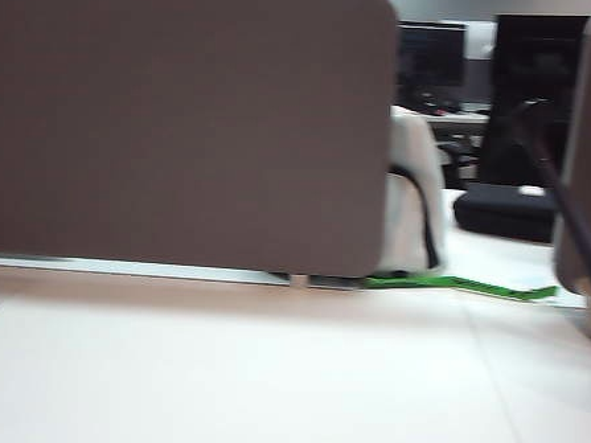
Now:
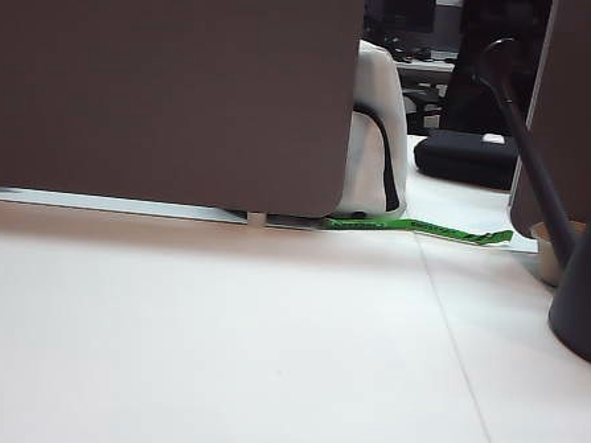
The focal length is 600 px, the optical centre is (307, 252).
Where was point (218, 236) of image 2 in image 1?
[261, 298]
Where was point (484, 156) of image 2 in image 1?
[523, 210]
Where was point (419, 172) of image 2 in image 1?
[459, 227]
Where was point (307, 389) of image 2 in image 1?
out of view
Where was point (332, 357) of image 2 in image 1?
[380, 424]
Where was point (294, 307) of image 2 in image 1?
[339, 371]
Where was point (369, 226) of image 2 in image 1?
[411, 285]
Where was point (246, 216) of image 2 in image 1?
[288, 278]
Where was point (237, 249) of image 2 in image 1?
[280, 312]
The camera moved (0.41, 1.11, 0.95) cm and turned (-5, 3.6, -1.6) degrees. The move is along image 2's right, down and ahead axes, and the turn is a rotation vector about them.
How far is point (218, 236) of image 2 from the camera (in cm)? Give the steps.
Match in image 1: (261, 298)
Lens distortion: small
Without the rotation = (261, 298) rotated by (5, -3.6, 1.6) degrees = (222, 244)
Disparity in y = 244 - 236 = 8 px, too small to triangulate
Estimated depth: about 69.7 cm
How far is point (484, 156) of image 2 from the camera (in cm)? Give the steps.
Match in image 1: (523, 210)
Lens distortion: small
Without the rotation = (523, 210) rotated by (5, -3.6, 1.6) degrees = (485, 164)
Disparity in y = 164 - 156 = 8 px, too small to triangulate
Estimated depth: about 101.1 cm
